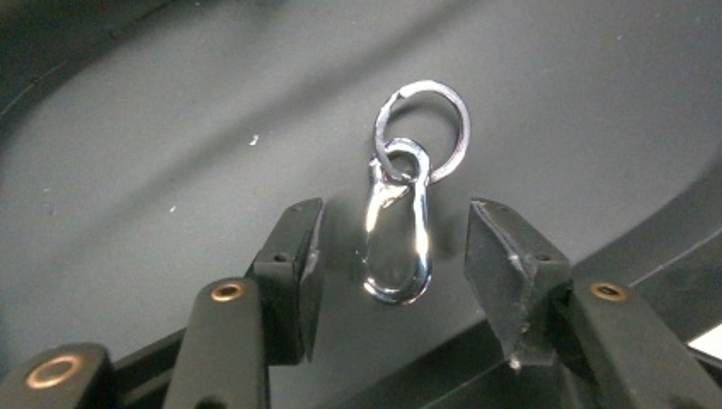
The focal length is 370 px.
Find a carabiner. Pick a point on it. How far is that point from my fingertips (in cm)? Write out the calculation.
Where the fingertips would meet: pixel (392, 229), depth ≈ 11.4 cm
Carabiner: pixel (387, 191), depth ≈ 11.6 cm
Ahead = object depth - fingertip depth = 11.6 - 11.4 = 0.2 cm
Right of the fingertips ≈ -0.1 cm
Down from the fingertips ≈ -1.2 cm
Distance = √(ahead² + right² + down²) = √(0.2² + (-0.1)² + (-1.2)²) = 1.2 cm
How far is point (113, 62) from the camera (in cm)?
11.3
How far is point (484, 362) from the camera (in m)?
0.12
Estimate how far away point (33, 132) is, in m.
0.11
